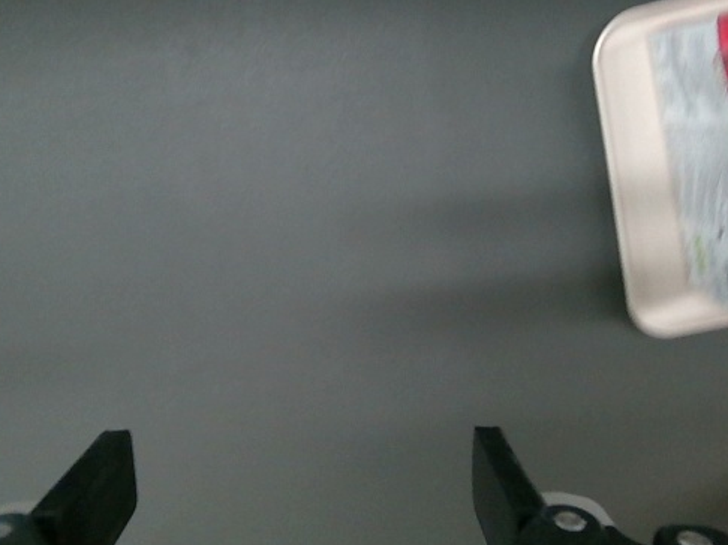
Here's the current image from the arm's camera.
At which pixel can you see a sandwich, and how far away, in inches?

I can't find the sandwich in this picture.

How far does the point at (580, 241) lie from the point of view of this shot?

The camera's distance to the point at (580, 241) comes out to 19.5 inches.

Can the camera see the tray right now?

yes

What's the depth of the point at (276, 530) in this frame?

The point at (276, 530) lies at roughly 22.9 inches from the camera.

